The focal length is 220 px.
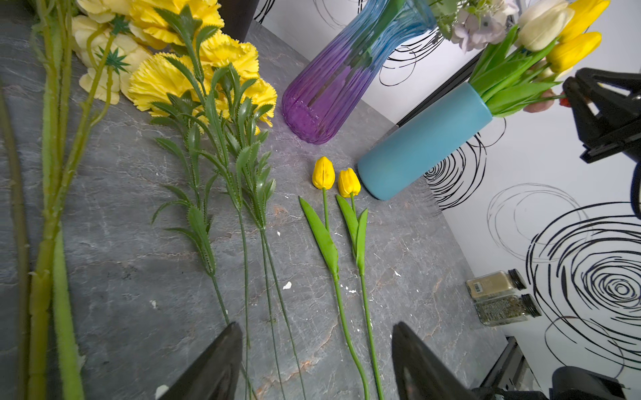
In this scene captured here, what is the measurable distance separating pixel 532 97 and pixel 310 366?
426mm

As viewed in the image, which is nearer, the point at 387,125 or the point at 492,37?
the point at 492,37

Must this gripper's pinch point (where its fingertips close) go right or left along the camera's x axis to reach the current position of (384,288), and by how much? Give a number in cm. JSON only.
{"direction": "right", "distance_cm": 9.9}

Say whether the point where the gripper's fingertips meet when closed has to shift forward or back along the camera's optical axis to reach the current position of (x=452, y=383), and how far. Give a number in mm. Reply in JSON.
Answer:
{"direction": "back", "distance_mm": 33}

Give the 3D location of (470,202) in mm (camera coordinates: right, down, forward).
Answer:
(488, 2, 717)

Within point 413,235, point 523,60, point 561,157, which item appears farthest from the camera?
point 561,157

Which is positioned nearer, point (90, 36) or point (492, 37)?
point (90, 36)

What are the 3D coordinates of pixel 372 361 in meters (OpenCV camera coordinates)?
(0.061, 0.169, 0.254)

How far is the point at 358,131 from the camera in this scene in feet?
1.854

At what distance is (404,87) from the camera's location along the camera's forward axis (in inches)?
30.62

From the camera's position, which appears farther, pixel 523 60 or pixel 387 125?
pixel 387 125

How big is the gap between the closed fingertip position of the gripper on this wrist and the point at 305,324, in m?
0.143

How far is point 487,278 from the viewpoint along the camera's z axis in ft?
1.732

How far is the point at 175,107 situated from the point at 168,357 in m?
0.194

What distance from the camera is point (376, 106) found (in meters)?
0.815

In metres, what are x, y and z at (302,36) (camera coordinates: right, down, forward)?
(-0.040, -0.391, 0.565)

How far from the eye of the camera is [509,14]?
28.1cm

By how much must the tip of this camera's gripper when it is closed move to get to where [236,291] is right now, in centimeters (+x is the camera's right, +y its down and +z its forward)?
(-7.1, 2.2, 9.9)

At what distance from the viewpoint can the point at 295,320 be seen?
0.714ft

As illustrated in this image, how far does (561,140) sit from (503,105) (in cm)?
45.7

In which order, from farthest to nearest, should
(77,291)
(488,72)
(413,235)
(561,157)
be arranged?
(561,157) > (413,235) > (488,72) > (77,291)

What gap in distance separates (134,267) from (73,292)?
3.0 cm

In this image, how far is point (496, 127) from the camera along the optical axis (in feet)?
2.281

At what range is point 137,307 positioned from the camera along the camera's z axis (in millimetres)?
148

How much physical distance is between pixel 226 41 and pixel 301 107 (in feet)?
0.485

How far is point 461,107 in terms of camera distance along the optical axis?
331 millimetres

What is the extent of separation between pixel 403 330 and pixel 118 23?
0.287 m
